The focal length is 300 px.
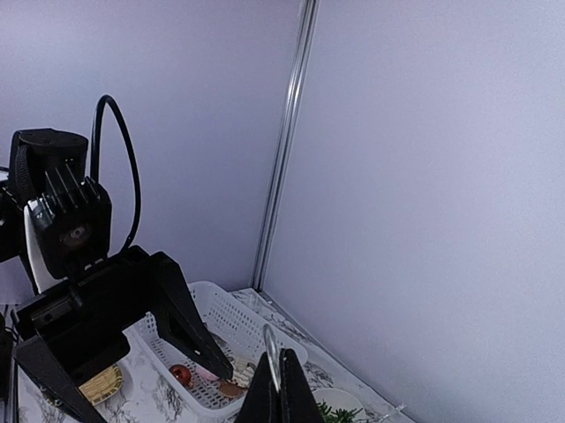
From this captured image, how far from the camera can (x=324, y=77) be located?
751 mm

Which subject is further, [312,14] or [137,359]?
[312,14]

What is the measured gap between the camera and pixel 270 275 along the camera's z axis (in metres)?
0.954

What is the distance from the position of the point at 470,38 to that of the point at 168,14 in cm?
65.3

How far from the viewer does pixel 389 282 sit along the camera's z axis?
1.973ft

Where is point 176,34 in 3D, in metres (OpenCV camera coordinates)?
(-0.233, -0.414, 0.615)

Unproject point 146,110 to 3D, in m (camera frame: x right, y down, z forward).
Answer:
(-0.300, -0.231, 0.643)

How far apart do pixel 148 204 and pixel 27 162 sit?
59.7cm

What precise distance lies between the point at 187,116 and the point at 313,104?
33.6 centimetres

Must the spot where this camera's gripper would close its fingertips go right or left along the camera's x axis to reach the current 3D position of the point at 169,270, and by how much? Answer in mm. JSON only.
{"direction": "left", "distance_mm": 67}

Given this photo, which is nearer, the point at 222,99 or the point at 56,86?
the point at 56,86

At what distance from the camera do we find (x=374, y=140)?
634 millimetres

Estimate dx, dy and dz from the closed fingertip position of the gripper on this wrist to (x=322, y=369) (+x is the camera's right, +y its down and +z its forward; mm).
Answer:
(113, 329, 553)

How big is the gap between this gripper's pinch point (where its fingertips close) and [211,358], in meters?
0.085

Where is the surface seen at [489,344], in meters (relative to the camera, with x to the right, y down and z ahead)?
(0.384, 0.241, 0.412)

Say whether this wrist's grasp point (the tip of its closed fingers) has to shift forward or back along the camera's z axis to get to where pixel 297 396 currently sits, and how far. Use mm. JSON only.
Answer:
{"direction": "back", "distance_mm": 28}

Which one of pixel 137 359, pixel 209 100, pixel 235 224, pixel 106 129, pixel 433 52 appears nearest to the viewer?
pixel 433 52

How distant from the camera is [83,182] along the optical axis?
11.2 centimetres

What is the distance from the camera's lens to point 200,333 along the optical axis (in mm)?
163

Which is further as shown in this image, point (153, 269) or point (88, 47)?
point (88, 47)

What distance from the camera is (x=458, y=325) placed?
0.467 metres

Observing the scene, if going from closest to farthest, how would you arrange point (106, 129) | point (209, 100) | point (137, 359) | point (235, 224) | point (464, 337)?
point (464, 337), point (137, 359), point (106, 129), point (209, 100), point (235, 224)

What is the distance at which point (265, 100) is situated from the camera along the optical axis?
2.661 feet

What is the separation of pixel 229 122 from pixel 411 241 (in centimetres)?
53.4

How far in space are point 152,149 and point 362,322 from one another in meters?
0.644

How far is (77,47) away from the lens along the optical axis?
0.499 m

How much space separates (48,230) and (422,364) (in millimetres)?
656
